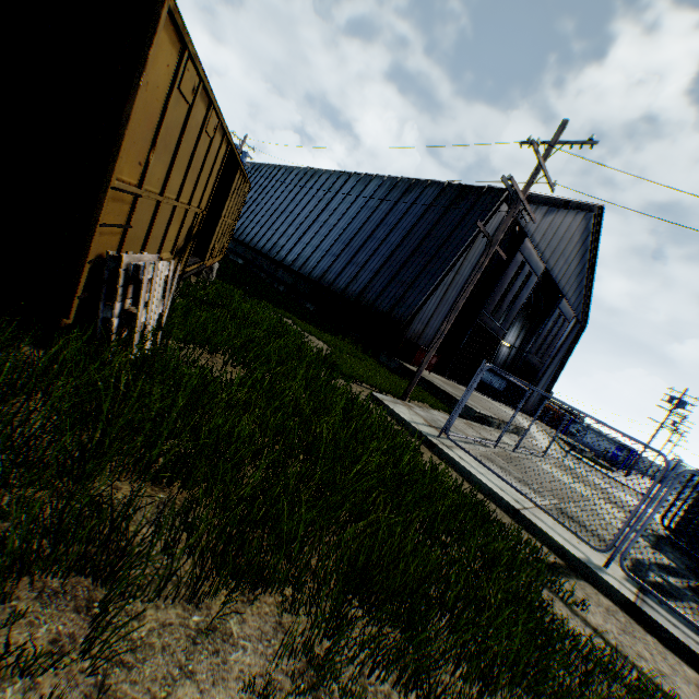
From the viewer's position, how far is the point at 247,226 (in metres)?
35.8

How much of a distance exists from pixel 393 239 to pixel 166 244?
59.2 ft

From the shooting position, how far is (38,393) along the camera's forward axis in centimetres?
294

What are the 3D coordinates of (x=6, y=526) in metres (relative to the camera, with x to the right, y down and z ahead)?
(-1.93, 1.00, 1.97)

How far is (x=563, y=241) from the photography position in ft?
84.6

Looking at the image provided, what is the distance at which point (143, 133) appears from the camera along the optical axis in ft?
12.0

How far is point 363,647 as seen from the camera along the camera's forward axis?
2.23 meters

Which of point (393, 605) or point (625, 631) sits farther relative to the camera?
point (625, 631)

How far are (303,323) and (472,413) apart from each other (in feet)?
26.8

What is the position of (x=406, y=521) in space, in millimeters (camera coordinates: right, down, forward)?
(576, 1727, 3510)

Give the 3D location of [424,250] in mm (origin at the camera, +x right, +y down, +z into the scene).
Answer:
(4358, -5758, 20359)

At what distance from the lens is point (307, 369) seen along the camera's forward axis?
7.65 metres

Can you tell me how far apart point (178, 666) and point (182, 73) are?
5.30 m

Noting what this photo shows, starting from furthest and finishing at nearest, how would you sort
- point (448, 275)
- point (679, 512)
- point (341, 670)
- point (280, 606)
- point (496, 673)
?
point (679, 512), point (448, 275), point (496, 673), point (280, 606), point (341, 670)

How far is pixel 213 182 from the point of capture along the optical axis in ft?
25.7

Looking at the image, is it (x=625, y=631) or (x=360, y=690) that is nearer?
(x=360, y=690)

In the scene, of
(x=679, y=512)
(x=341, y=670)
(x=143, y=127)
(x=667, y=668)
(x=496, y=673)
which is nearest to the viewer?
(x=341, y=670)

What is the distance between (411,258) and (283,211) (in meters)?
17.5

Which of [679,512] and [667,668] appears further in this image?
[679,512]

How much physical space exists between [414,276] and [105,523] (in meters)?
19.0

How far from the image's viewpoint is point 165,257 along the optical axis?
6.16 metres

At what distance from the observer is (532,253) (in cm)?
2362

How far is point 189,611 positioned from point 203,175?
702 cm
